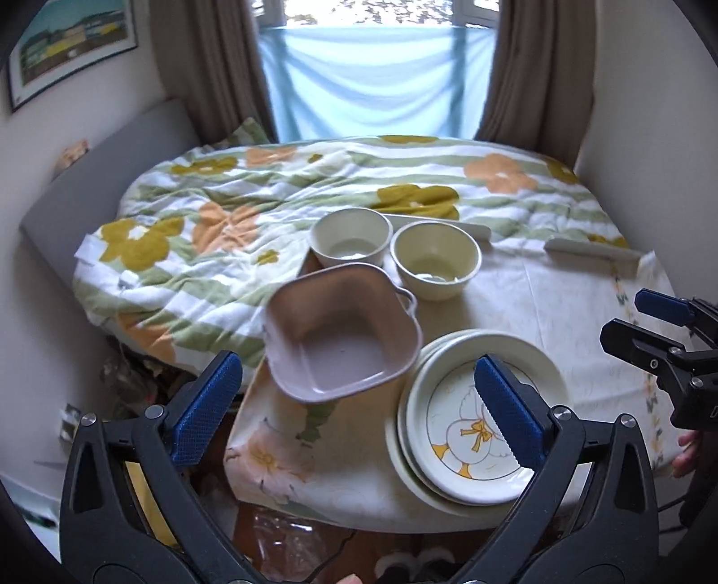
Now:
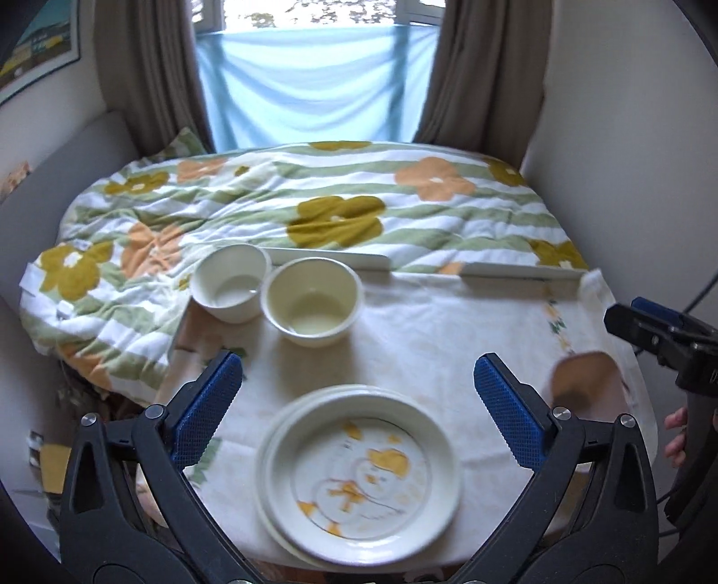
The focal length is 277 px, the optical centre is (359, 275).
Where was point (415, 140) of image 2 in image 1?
[478, 138]
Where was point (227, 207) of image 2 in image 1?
[303, 191]
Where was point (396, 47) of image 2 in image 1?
[455, 47]
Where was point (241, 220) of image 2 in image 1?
[321, 202]
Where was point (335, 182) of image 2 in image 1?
[409, 172]
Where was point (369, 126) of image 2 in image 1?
[432, 123]
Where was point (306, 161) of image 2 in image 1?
[379, 152]
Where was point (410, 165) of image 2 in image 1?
[477, 160]
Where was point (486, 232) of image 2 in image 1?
[550, 224]
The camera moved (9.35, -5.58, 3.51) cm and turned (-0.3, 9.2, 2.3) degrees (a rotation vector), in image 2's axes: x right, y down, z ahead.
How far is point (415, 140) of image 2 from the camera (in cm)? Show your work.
Same point in image 1: (478, 138)
Lens distortion: too large to triangulate
Depth by eye ~ 121.7 cm
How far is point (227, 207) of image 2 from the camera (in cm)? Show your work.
Same point in image 1: (303, 191)
Lens distortion: too large to triangulate
Depth by eye ~ 80.1 cm
